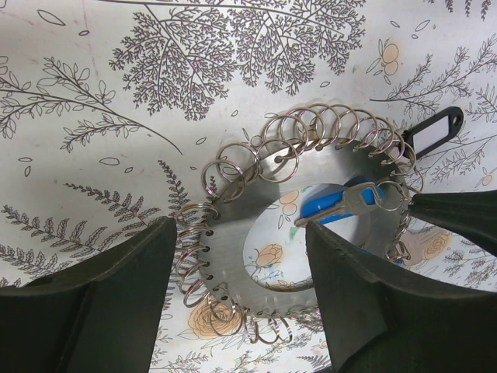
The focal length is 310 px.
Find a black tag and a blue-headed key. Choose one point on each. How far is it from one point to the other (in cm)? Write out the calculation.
Black tag: at (453, 114), depth ≈ 19.1 cm
Blue-headed key: at (361, 198), depth ≈ 18.1 cm
Gap across the image ≈ 8.2 cm
Depth gap = 19.1 − 18.1 = 1.0 cm
Straight-line distance = √(gap across the image² + depth gap²) = √(8.2² + 1.0²) = 8.3 cm
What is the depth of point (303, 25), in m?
0.142
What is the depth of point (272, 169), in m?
0.171
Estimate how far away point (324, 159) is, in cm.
17.6
